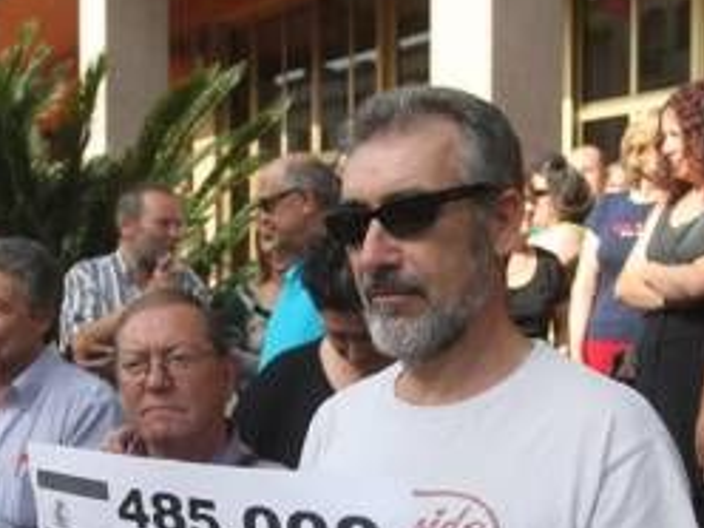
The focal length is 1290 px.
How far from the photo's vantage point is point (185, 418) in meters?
2.48

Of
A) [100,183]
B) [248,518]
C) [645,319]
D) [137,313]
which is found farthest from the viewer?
[100,183]

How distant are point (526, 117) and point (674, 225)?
12.9ft

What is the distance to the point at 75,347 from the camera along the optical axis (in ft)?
16.9

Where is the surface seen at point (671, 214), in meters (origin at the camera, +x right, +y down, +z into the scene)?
(1.00, -0.15, 4.07)

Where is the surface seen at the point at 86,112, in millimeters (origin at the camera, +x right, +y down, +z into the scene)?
(-1609, -912, 7902)

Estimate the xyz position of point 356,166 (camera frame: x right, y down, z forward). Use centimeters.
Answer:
(1, -13, 177)

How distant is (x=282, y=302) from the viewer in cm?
424

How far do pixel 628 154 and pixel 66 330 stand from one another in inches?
95.9

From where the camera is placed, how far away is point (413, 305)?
1.74 metres

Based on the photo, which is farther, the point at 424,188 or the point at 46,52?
the point at 46,52

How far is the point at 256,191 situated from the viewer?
463 centimetres

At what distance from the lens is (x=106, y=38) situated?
41.0 feet

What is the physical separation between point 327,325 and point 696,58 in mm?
7887

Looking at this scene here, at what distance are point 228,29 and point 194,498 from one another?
52.6ft

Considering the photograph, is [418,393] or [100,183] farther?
[100,183]

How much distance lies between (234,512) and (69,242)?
238 inches

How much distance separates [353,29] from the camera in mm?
14697

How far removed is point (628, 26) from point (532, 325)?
274 inches

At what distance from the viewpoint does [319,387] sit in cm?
324

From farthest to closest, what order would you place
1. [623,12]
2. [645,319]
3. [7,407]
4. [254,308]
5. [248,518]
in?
[623,12]
[254,308]
[645,319]
[7,407]
[248,518]

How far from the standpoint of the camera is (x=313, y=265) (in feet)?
10.7

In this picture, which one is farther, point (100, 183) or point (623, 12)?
point (623, 12)
